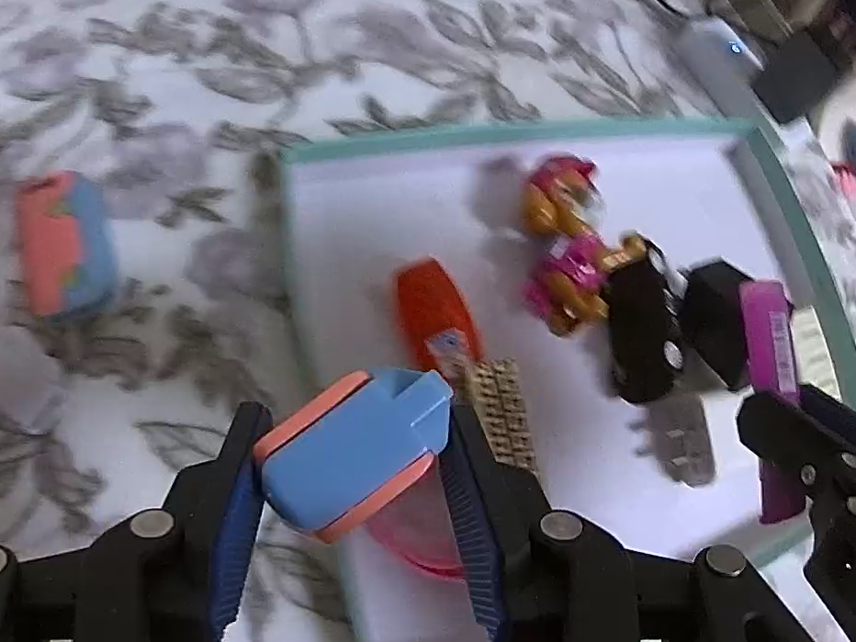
If someone behind the camera can't find the blue-and-orange toy at (x=336, y=462), should I say check to the left or right of the orange-and-blue toy at (x=65, y=250)?
Answer: Right.
From the camera's view, which side of the orange-and-blue toy at (x=65, y=250) should I push, left or right, to slide it toward the blue-and-orange toy at (x=336, y=462)?
Answer: Left.
